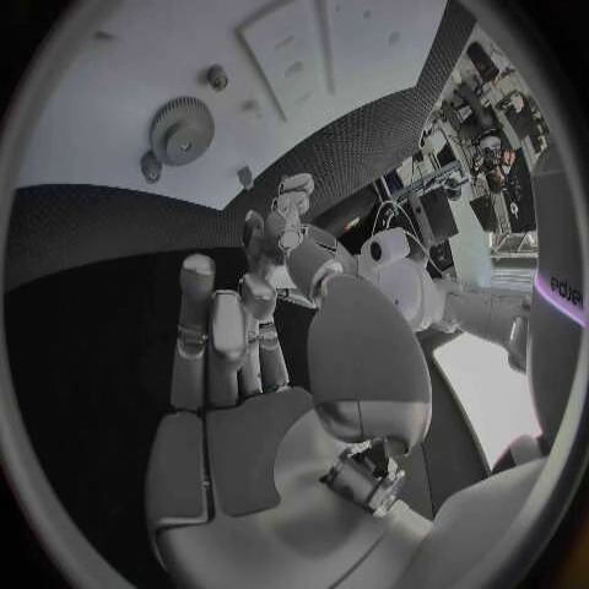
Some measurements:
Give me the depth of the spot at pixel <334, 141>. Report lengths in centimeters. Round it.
24 centimeters.
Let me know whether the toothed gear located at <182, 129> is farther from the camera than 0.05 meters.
Yes.
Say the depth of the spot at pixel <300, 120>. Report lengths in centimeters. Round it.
17 centimeters.
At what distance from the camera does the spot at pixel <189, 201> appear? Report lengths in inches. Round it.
8 inches.
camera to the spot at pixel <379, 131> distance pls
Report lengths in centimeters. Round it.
25 centimeters.
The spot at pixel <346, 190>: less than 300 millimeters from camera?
No.
